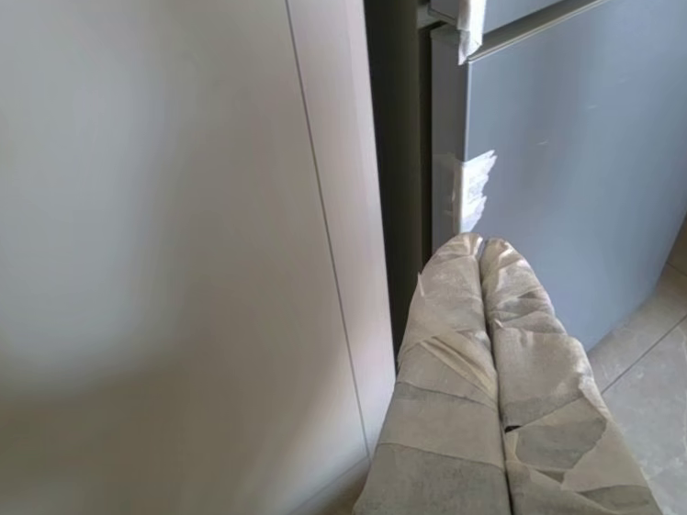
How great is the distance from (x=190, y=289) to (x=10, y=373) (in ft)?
0.482

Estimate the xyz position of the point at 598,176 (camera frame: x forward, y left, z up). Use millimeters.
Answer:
(742, -324, 104)

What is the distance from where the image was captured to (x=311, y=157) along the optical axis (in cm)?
55.3

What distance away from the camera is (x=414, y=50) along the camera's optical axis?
1.741 ft

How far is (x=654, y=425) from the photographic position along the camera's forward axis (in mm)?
1080

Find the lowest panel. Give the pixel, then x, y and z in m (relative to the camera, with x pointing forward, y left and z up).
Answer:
(591, 164), at (0.711, -0.302, 0.114)

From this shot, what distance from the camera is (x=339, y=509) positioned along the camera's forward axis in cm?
104.1

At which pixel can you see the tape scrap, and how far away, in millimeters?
(476, 191), 590 millimeters

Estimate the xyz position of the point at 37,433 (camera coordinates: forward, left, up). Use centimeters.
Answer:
(54.5, 25.8, -15.1)

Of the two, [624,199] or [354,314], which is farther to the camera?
[624,199]

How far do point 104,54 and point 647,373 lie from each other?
113.6 centimetres

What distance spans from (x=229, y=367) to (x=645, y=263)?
2.682 feet

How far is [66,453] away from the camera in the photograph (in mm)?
580

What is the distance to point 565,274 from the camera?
2.790 feet

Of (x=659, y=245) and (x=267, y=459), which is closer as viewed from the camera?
(x=267, y=459)

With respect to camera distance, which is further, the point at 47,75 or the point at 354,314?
the point at 354,314

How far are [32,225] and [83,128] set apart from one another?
0.076m

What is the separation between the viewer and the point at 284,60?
478mm

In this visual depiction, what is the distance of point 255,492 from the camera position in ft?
2.735
